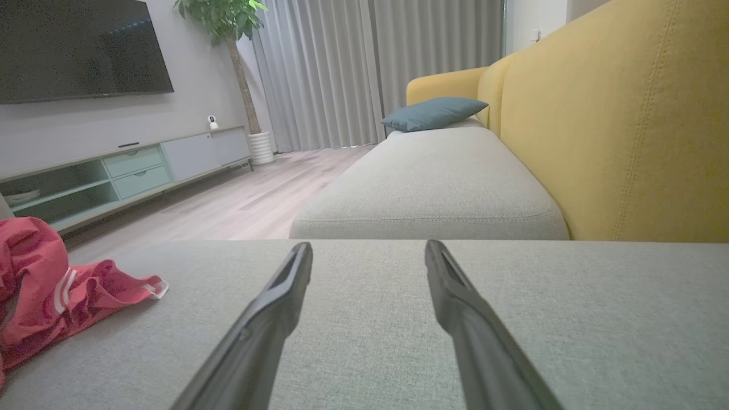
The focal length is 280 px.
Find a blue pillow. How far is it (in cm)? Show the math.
Position in the image: (439, 111)
Opposite edges: (389, 126), (479, 100)
Apparent span = √((479 - 389)² + (126 - 100)²) = 94 px
Physical span ≈ 52.6 cm
Distance from the camera = focal length × physical span / apparent span = 280 × 52.6 / 94 = 156.7 cm
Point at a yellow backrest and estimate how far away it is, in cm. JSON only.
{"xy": [613, 124], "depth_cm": 38.1}
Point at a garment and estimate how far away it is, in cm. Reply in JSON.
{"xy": [59, 296], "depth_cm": 27.1}
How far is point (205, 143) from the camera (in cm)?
250.8
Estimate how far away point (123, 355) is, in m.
0.233
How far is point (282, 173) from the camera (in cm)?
277.4
